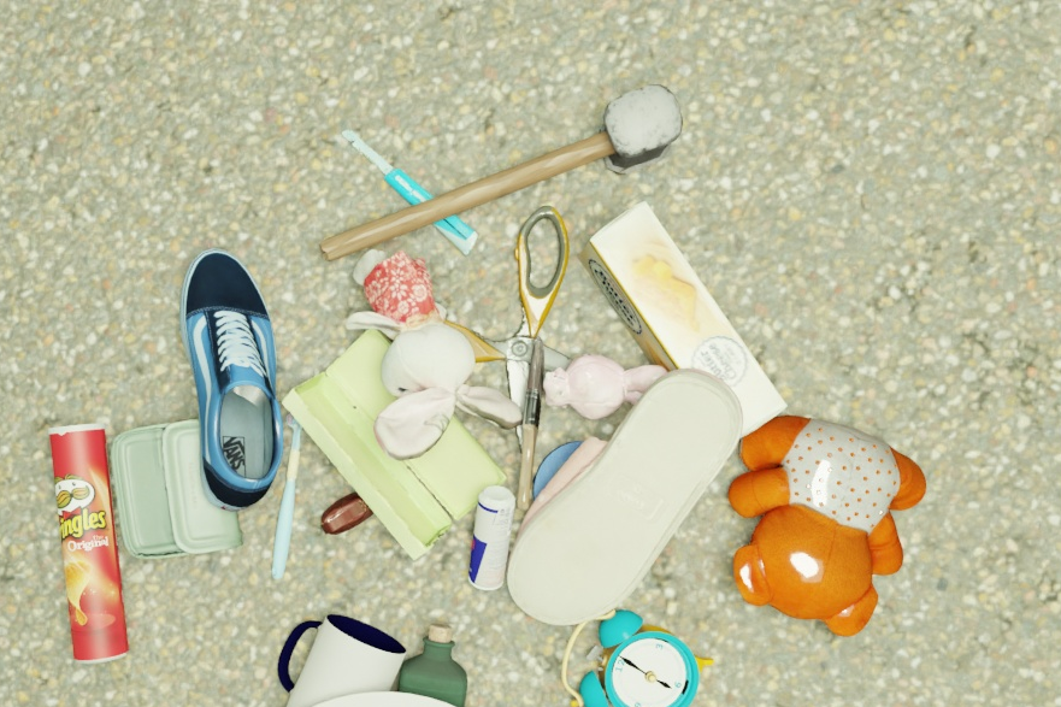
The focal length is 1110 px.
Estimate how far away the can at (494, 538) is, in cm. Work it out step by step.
Edge pixels: (497, 485), (484, 590)
True size parallel to the image plane ~ 9.4 cm
Apparent size = sqrt((497 - 484)**2 + (590 - 485)**2) = 106 px
Distance = focal length * true size / apparent size = 1110 * 9.4 / 106 = 98.4 cm
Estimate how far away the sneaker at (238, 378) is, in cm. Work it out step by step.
Edge pixels: (214, 249), (253, 504)
True size parallel to the image plane ~ 22.2 cm
Apparent size = sqrt((253 - 214)**2 + (504 - 249)**2) = 258 px
Distance = focal length * true size / apparent size = 1110 * 22.2 / 258 = 95.5 cm
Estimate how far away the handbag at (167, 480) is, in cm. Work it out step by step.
Edge pixels: (164, 424), (183, 554)
True size parallel to the image plane ~ 11.9 cm
Apparent size = sqrt((183 - 164)**2 + (554 - 424)**2) = 131 px
Distance = focal length * true size / apparent size = 1110 * 11.9 / 131 = 100.8 cm
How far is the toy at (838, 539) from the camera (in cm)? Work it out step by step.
Edge pixels: (845, 426), (785, 614)
True size parallel to the image plane ~ 17.1 cm
Apparent size = sqrt((845 - 785)**2 + (614 - 426)**2) = 197 px
Distance = focal length * true size / apparent size = 1110 * 17.1 / 197 = 96.4 cm
